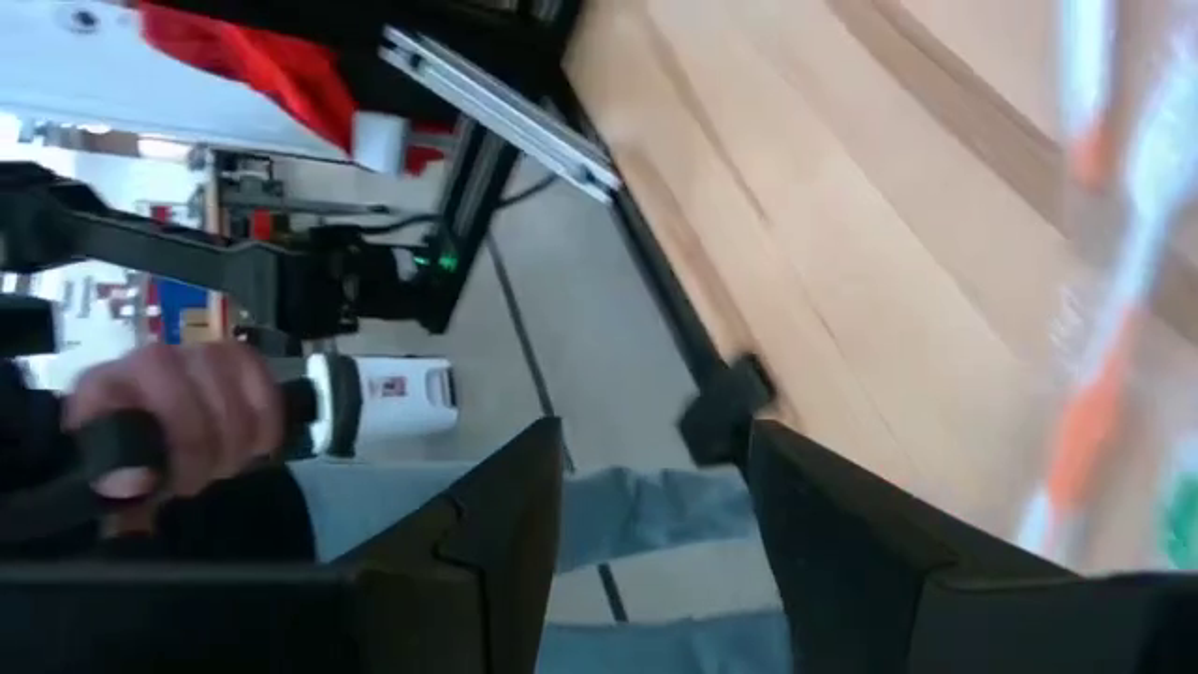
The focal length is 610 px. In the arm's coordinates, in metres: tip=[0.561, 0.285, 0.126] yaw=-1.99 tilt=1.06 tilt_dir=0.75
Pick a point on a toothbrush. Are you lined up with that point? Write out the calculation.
Toothbrush: pixel (1163, 161)
Where the gripper would land if lowered vertically: (1010, 401)
Error right in the picture ≈ 0.033 m
Error up in the picture ≈ 0.062 m
Picture right, in the arm's axes = (cos(yaw), sin(yaw)) = (cos(-1.99), sin(-1.99)) = (-0.407, -0.913)
Picture up, in the arm's axes = (-sin(yaw), cos(yaw)) = (0.913, -0.407)
Move = error right × picture right + error up × picture up = 0.033 × (-0.407, -0.913) + 0.062 × (0.913, -0.407) = (0.043, -0.055) m
New position = tip + move = (0.561, 0.285) + (0.043, -0.055) = (0.604, 0.230) m
Distance to move = √(0.043² + (-0.055)²) = 0.070 m
Lined up (within 0.02 m)? 0.070 ≥ 0.02, so no
